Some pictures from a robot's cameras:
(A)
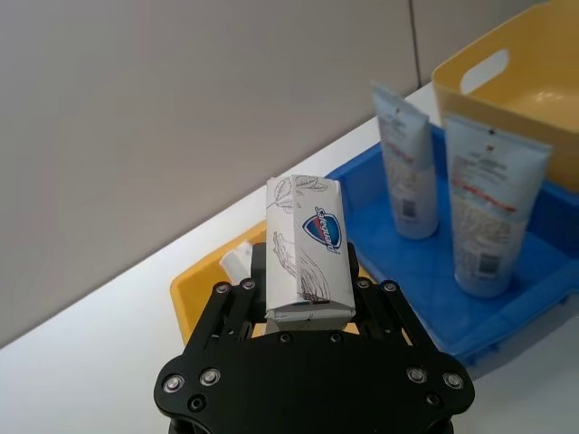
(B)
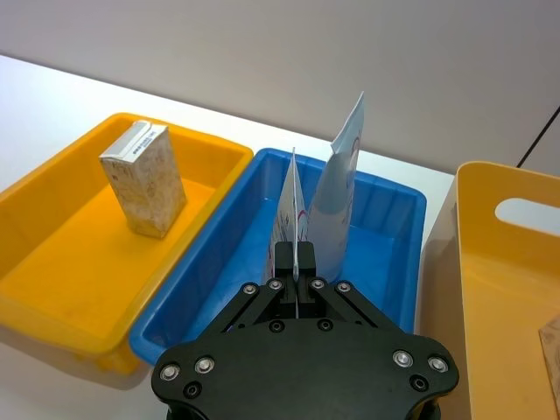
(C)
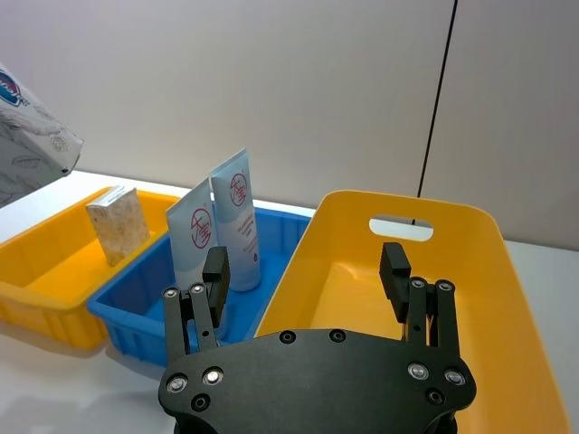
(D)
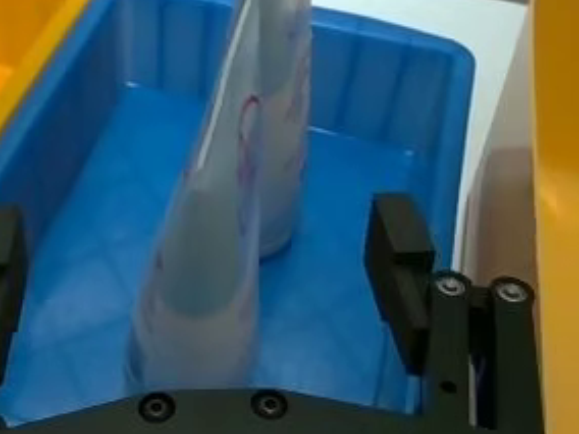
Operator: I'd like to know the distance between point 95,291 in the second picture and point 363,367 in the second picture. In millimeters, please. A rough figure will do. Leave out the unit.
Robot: 285
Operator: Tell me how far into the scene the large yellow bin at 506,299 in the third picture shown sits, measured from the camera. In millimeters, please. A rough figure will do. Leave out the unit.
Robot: 325
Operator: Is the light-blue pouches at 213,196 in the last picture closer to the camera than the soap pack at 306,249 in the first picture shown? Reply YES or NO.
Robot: NO.
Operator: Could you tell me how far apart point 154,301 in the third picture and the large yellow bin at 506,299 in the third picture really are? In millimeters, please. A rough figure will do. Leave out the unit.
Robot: 387
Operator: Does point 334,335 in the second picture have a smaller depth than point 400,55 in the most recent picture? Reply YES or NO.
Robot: YES.
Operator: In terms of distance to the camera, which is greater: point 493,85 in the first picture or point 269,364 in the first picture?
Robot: point 493,85 in the first picture
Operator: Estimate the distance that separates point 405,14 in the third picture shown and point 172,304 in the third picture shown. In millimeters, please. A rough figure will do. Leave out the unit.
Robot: 512
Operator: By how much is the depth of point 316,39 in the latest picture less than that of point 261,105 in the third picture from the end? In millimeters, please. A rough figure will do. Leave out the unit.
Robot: 148
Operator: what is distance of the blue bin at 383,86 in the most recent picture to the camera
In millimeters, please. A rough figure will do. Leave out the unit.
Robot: 395
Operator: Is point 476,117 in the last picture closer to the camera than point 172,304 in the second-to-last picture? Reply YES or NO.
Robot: NO.
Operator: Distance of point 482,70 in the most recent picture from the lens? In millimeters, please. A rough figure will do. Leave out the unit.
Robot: 481
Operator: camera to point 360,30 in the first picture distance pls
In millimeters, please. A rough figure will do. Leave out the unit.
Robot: 523
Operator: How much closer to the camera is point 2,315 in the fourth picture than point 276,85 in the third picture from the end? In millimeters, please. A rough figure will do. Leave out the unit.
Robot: 351
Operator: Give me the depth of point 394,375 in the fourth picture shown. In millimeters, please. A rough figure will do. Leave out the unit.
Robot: 329
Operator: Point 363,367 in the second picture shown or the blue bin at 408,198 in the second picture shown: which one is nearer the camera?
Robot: point 363,367 in the second picture shown
